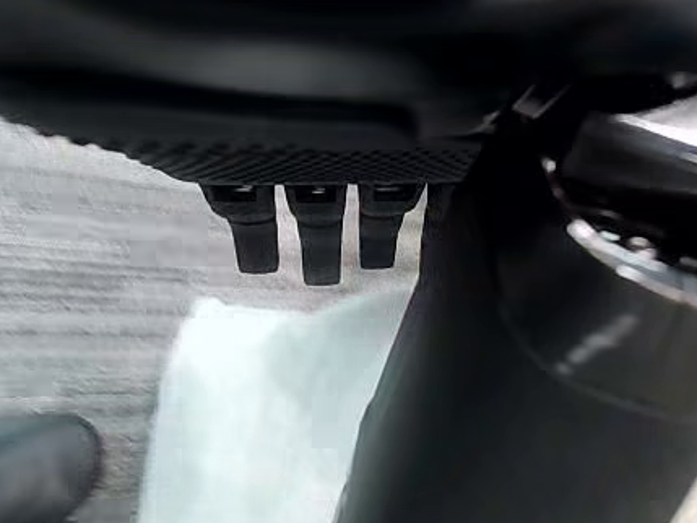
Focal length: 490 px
the depth at the point at (x=4, y=169)? [metres] 0.489
Check whether the distance from the camera to the point at (x=666, y=262) exceeds 0.1 m. no
Estimate the distance from the camera to the point at (x=311, y=276). [metres] 0.200
distance from camera to the point at (x=98, y=359)? [metres] 0.465
